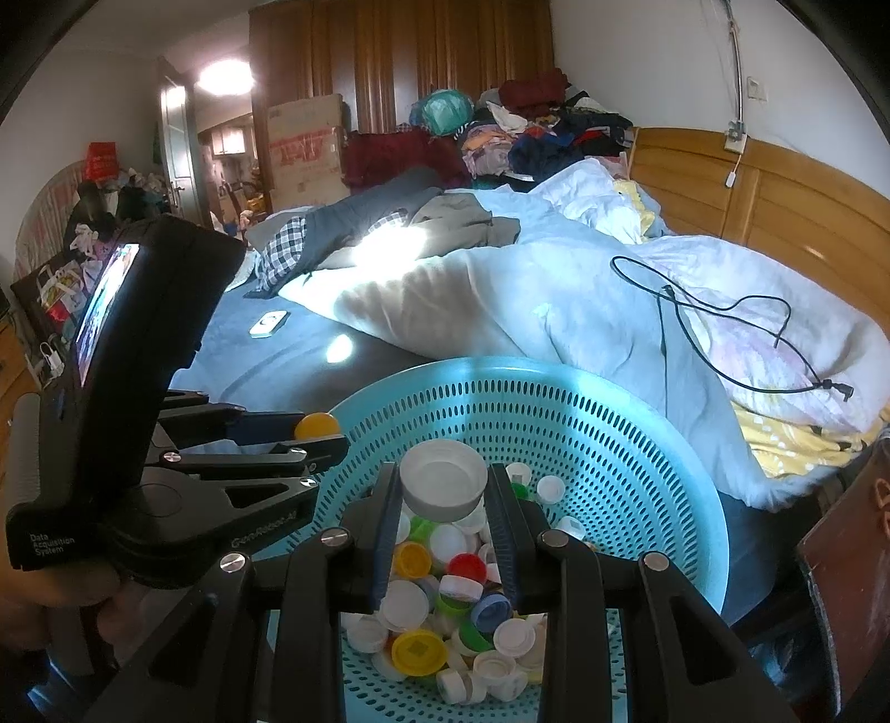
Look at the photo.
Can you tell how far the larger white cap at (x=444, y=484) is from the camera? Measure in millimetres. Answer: 110 mm
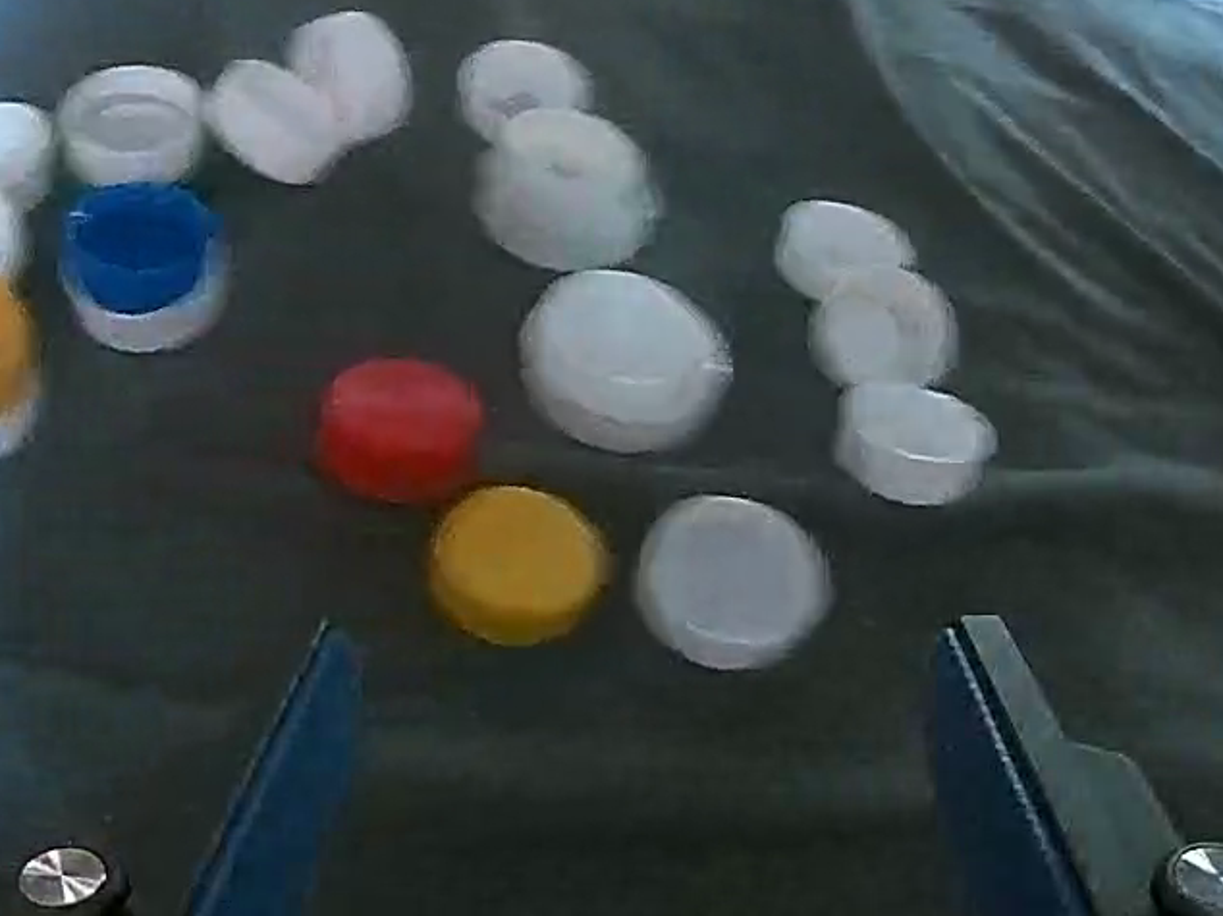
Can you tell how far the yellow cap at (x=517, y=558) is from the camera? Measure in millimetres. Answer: 205 mm
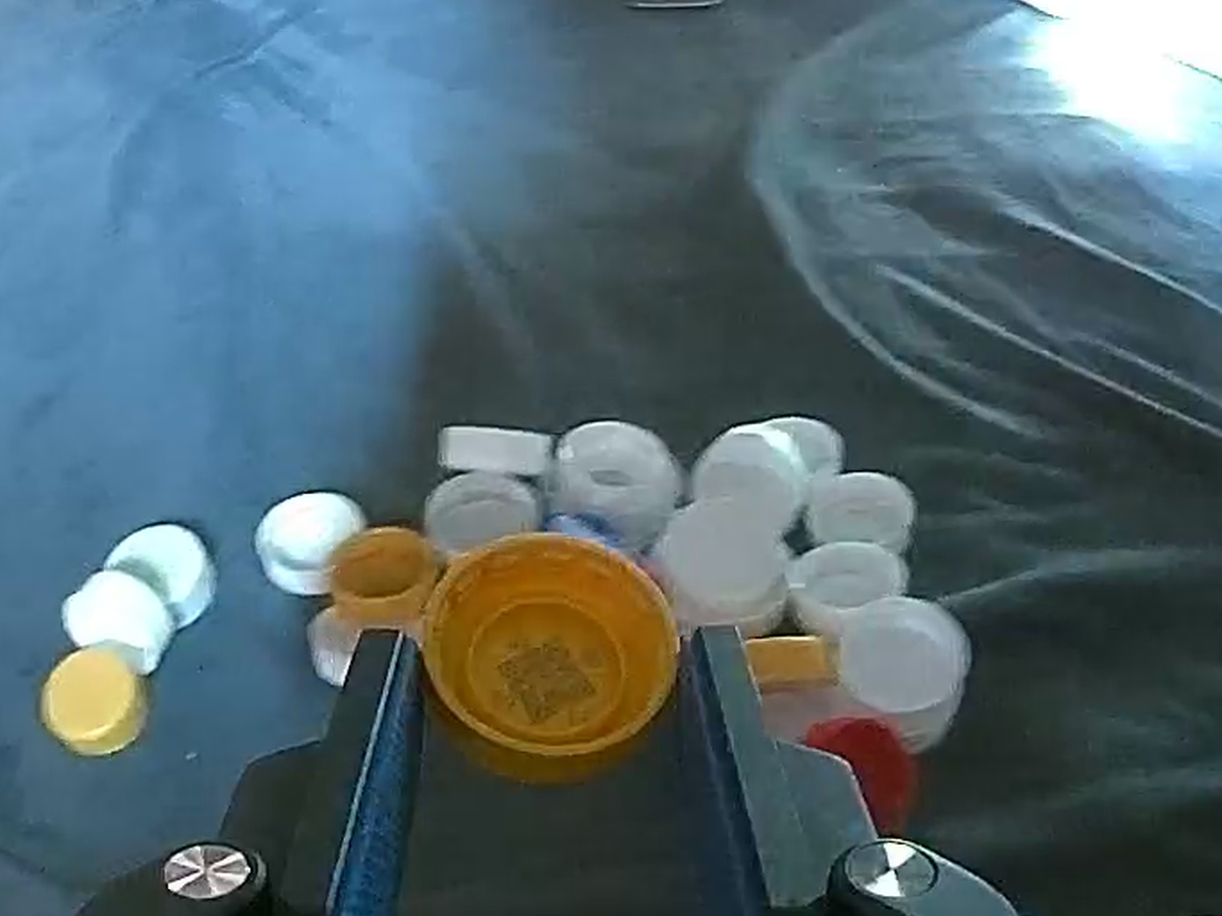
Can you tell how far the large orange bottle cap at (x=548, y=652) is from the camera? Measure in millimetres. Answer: 120 mm
